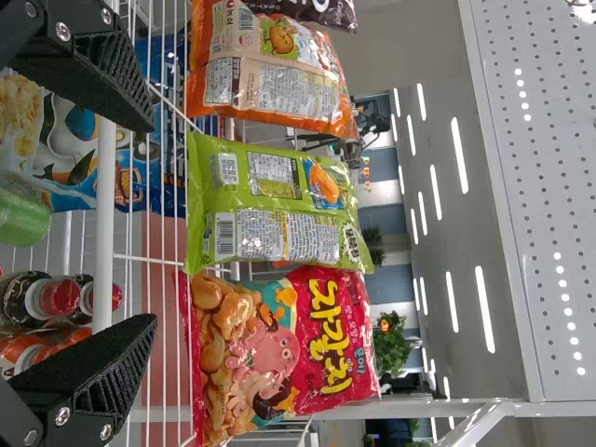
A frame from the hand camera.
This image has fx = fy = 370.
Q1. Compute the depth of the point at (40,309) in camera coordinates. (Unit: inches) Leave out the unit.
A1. 15.2

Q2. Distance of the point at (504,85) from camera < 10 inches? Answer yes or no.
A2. no

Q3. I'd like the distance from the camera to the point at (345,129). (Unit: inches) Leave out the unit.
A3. 19.9

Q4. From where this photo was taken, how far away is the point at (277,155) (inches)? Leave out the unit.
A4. 17.6

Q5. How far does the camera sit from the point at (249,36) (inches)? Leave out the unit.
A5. 16.6

